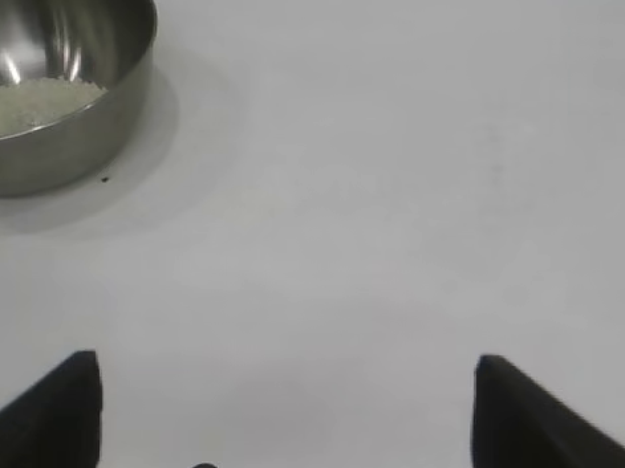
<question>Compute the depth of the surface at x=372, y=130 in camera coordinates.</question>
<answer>48.7 cm</answer>
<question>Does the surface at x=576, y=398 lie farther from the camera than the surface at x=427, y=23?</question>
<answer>no</answer>
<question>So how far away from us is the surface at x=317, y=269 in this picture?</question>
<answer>40.7 cm</answer>
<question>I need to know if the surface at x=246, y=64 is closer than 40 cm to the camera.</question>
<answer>no</answer>
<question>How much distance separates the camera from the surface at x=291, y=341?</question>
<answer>37.6 cm</answer>
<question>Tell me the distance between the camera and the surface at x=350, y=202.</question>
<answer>44.3 cm</answer>
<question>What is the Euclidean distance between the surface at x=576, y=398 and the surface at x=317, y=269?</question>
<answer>15.4 cm</answer>
